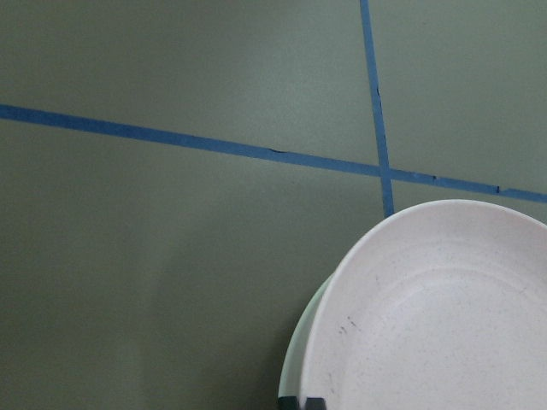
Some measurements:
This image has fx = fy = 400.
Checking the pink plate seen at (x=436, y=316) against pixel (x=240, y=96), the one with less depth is the pink plate seen at (x=436, y=316).
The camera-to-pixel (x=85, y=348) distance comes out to 21.8 centimetres.
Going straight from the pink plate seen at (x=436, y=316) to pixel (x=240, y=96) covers 20.4 centimetres.
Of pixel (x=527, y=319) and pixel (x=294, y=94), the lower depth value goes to pixel (x=527, y=319).
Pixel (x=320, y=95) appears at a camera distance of 33.1 centimetres.
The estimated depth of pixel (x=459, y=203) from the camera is 21.9 centimetres.
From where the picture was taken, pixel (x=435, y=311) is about 22.8 centimetres away.
